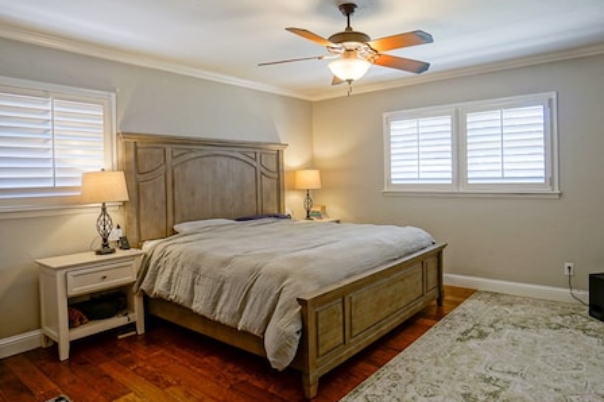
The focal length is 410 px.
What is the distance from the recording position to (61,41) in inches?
147

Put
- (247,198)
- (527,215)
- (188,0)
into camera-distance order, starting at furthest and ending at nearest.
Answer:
(247,198) → (527,215) → (188,0)

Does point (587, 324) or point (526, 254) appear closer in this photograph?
point (587, 324)

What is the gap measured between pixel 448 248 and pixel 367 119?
79.1 inches

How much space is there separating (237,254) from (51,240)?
1769 millimetres

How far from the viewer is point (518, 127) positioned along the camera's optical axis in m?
4.23

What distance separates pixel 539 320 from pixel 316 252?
2253mm

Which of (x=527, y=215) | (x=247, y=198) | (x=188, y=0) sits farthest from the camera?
(x=247, y=198)

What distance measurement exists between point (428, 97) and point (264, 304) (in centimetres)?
344

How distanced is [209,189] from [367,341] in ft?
8.58

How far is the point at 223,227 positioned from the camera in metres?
4.51

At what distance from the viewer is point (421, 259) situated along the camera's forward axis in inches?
148

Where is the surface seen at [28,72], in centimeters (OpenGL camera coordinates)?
(-224, 107, -363)

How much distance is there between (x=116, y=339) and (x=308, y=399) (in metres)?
2.03

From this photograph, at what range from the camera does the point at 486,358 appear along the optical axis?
2967 mm

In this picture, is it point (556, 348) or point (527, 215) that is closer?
point (556, 348)

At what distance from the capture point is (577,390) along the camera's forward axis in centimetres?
246

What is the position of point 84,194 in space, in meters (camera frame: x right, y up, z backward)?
(-1.80, 0.06, -3.65)

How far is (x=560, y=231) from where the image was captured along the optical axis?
405 centimetres

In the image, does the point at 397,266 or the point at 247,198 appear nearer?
the point at 397,266

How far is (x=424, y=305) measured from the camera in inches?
150

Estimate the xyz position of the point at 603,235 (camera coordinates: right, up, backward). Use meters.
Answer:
(2.99, -0.34, -3.82)

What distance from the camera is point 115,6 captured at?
3031 millimetres
